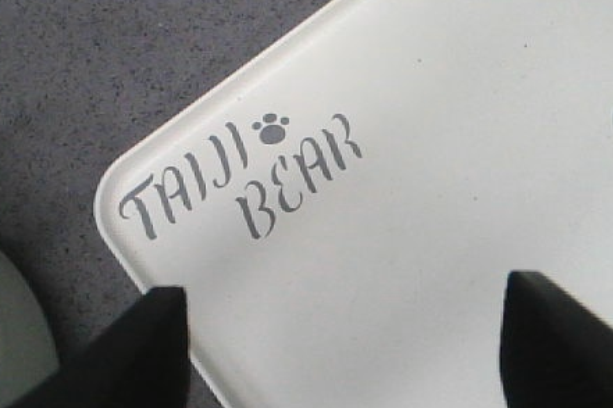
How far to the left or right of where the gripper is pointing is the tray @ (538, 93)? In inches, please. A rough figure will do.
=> 5 in right
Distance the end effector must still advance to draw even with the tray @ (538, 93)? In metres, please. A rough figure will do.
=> 0.28 m
